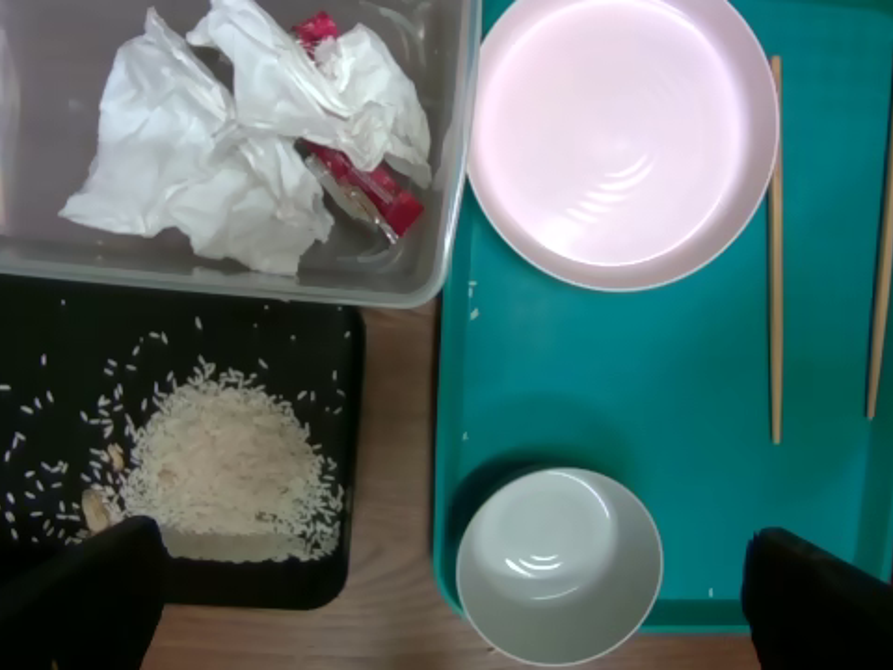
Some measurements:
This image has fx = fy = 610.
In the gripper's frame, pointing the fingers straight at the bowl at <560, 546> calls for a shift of 7 cm to the right and 22 cm down.
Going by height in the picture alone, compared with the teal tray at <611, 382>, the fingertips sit lower.
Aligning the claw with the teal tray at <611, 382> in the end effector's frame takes 10 cm to the right and 12 cm down.
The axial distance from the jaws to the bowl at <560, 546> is 22 cm.
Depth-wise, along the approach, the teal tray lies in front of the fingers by 26 cm.
